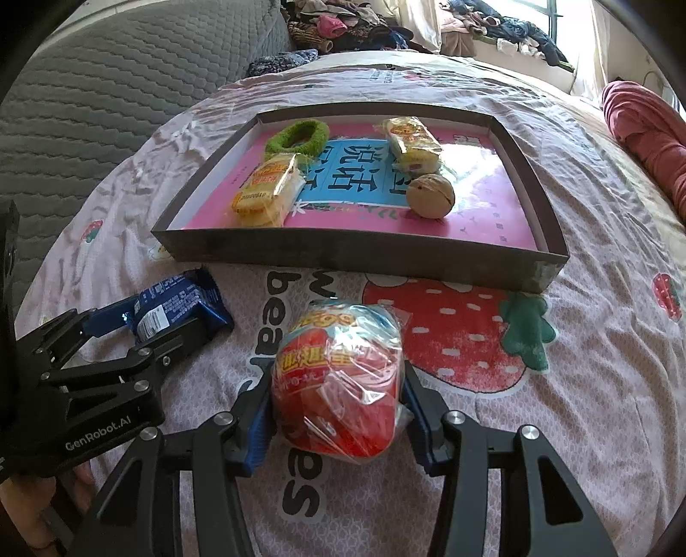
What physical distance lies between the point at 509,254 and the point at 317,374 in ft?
0.38

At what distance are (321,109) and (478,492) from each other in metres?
0.37

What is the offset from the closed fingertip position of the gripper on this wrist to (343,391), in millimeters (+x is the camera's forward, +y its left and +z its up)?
(-53, 0, 9)

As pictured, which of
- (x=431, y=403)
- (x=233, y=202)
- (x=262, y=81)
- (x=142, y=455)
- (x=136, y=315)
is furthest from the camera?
(x=262, y=81)

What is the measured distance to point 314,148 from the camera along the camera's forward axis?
22.4 centimetres

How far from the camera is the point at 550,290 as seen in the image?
134 millimetres

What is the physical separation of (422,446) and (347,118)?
13.13 inches

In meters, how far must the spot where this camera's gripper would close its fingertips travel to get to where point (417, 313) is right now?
0.05

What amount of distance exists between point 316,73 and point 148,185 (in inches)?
20.27

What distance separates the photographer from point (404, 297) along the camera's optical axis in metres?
0.15

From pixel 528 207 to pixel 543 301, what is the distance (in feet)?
0.27

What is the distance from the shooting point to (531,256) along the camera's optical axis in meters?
0.12

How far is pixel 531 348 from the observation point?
11.7 cm

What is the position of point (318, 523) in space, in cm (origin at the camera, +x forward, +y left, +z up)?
(8.3, 1.0, -9.7)

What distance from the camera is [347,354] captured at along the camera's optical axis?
3.31 inches

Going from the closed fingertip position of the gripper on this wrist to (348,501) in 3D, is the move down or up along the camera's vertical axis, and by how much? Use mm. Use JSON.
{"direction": "down", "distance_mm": 50}

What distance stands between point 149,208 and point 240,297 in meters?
0.22

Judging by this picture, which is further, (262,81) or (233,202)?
(262,81)

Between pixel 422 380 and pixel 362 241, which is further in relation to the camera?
pixel 362 241

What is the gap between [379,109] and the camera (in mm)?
253

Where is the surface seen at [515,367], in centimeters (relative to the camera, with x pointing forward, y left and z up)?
(11.3, -9.2, -3.6)

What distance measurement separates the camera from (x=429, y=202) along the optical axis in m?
0.16

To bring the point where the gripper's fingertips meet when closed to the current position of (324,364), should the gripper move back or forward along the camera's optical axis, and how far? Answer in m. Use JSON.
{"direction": "back", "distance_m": 0.049}

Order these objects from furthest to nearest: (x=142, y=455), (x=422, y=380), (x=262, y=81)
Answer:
(x=262, y=81)
(x=422, y=380)
(x=142, y=455)

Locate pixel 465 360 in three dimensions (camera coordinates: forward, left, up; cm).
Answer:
(12.1, -6.4, -3.1)

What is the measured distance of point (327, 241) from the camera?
0.480ft
